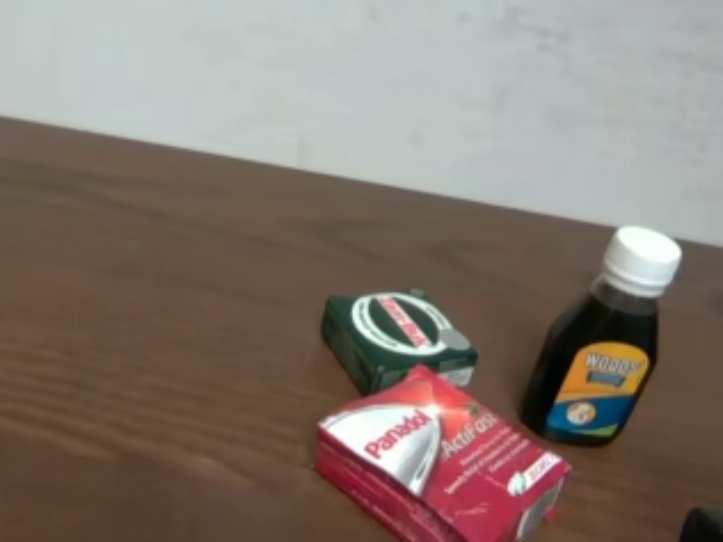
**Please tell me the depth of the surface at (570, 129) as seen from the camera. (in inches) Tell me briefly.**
Close to 23.1 in.

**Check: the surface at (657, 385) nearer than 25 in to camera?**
yes

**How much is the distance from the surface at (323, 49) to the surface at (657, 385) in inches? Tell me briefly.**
Somewhere around 13.1 in.

